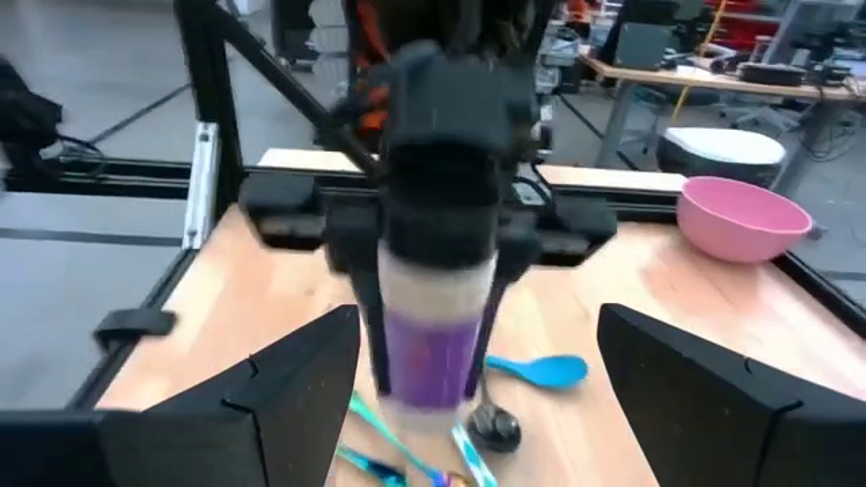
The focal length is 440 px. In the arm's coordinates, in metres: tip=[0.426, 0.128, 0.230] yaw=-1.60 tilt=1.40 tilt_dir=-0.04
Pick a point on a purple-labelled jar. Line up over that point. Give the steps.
Purple-labelled jar: pixel (432, 322)
Where the gripper would land: below the image
Offset right in the image ≈ -0.009 m
Offset up in the image ≈ 0.046 m
Image right, in the arm's axes = (cos(yaw), sin(yaw)) = (cos(-1.60), sin(-1.60)) = (-0.029, -1.000)
Image up, in the arm's axes = (-sin(yaw), cos(yaw)) = (1.000, -0.029)
Move = offset right · image right + offset up · image up = -0.009 · (-0.029, -1.000) + 0.046 · (1.000, -0.029) = (0.046, 0.008) m
New position = tip + move = (0.426, 0.128) + (0.046, 0.008) = (0.472, 0.136) m
Length of the move = √(0.046² + 0.008²) = 0.047 m
Lined up before the move (within 0.02 m)? 0.047 ≥ 0.02, so no
